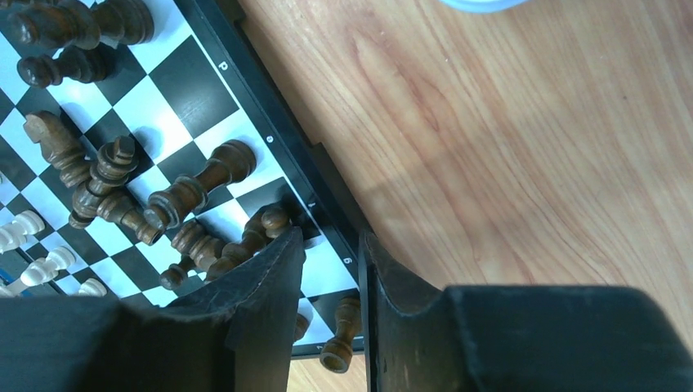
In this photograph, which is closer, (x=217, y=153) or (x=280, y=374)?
(x=280, y=374)

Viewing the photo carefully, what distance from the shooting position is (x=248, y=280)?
0.088 metres

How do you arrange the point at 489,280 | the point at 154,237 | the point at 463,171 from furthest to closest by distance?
1. the point at 154,237
2. the point at 489,280
3. the point at 463,171

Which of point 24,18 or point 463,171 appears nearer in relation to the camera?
point 24,18

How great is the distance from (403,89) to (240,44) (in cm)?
6.2

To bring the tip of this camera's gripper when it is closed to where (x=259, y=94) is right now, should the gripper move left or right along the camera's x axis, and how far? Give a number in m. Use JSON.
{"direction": "left", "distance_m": 0.026}

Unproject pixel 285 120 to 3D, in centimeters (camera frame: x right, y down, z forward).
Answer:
(-2.2, -2.9, 13.6)

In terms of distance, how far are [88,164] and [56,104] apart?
3.3cm

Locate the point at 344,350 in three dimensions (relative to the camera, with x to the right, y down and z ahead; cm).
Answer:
(0.1, 6.8, 15.1)

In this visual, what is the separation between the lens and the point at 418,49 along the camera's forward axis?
0.121 meters

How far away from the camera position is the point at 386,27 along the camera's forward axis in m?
0.121

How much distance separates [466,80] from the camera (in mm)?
121

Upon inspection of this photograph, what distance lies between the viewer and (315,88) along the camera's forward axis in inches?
5.57

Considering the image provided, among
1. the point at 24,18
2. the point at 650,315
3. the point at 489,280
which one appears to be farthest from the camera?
the point at 489,280

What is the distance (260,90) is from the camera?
0.132m

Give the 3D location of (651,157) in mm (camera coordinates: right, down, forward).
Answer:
(101, -12, 114)

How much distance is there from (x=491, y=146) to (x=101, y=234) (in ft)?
0.753

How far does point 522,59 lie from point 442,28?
0.091 feet

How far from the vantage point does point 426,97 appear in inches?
5.06

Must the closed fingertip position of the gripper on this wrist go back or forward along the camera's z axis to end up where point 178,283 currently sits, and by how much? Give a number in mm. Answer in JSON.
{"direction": "forward", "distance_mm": 24}

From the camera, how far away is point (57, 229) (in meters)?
0.234

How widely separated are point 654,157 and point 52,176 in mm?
289

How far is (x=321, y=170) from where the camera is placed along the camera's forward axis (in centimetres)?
14.5

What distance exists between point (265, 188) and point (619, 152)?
0.133 meters

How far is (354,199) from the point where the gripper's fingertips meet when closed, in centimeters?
2.1

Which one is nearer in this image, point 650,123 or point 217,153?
point 650,123

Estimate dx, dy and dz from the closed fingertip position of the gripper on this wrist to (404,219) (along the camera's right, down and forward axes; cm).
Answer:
(3.4, -0.7, 0.8)
